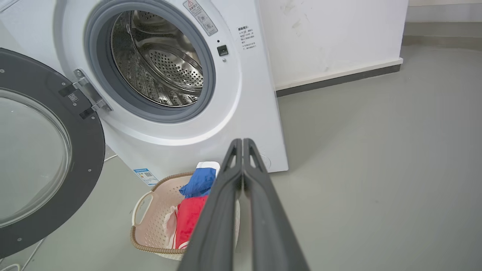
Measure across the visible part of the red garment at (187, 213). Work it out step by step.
Actual size ≈ 13.9 cm
Endpoints: (175, 242), (194, 197)
Size in pixels = sqrt((194 - 175)^2 + (242 - 197)^2) = 49 px
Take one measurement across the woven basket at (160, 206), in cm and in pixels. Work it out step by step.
Actual size ≈ 23.6 cm
Endpoints: (156, 254), (164, 178)
Size in pixels = sqrt((164 - 156)^2 + (254 - 178)^2) = 76 px
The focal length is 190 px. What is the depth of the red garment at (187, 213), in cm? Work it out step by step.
Distance from the camera = focal length * actual size / size in pixels = 190 * 13.9 / 49 = 53.9 cm
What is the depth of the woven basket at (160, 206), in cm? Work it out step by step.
Distance from the camera = focal length * actual size / size in pixels = 190 * 23.6 / 76 = 59.0 cm
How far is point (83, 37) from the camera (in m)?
0.452
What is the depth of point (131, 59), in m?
0.791
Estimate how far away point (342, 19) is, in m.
0.870
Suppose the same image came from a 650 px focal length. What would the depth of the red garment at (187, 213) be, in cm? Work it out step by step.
Distance from the camera = focal length * actual size / size in pixels = 650 * 13.9 / 49 = 184.4 cm
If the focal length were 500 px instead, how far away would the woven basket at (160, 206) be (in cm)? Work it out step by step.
Distance from the camera = focal length * actual size / size in pixels = 500 * 23.6 / 76 = 155.3 cm
